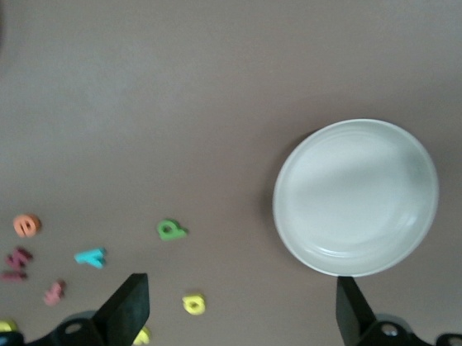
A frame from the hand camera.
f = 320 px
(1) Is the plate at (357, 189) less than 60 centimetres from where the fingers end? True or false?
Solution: True.
